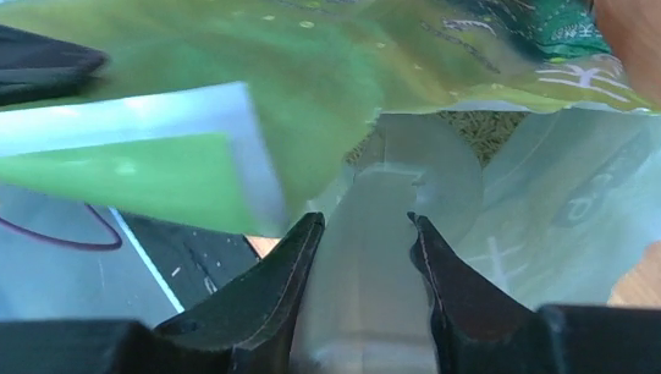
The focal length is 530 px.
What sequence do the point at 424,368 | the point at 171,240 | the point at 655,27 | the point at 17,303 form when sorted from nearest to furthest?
1. the point at 424,368
2. the point at 655,27
3. the point at 171,240
4. the point at 17,303

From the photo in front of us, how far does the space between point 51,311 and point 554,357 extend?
29.89 inches

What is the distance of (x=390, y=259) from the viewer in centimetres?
10.7

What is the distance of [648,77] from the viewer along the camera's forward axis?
293mm

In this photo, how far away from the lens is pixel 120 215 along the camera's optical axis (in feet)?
1.874

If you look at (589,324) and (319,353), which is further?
(319,353)

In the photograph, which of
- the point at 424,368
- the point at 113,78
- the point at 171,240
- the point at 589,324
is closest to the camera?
the point at 589,324

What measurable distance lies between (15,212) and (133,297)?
0.223 metres

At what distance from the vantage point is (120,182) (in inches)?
3.78

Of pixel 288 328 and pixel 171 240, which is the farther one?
pixel 171 240

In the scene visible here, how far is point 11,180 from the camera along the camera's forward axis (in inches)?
3.81

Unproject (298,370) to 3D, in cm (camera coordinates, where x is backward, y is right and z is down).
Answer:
(-8.1, -0.5, 2.8)

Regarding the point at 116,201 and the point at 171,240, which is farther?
the point at 171,240

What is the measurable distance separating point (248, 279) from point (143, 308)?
0.533 metres

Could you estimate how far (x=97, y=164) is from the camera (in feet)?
0.307

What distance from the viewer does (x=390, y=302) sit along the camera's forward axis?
0.091 m

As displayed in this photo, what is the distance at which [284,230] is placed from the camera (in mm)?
114

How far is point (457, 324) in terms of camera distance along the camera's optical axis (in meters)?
0.071

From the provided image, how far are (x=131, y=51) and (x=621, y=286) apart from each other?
0.319m

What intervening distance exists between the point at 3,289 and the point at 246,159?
782mm

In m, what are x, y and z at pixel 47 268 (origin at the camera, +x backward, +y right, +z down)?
(-0.670, -0.348, 0.099)

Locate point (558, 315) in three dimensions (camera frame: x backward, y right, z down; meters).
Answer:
(-0.035, 0.015, 0.009)

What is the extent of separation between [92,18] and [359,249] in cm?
10.0
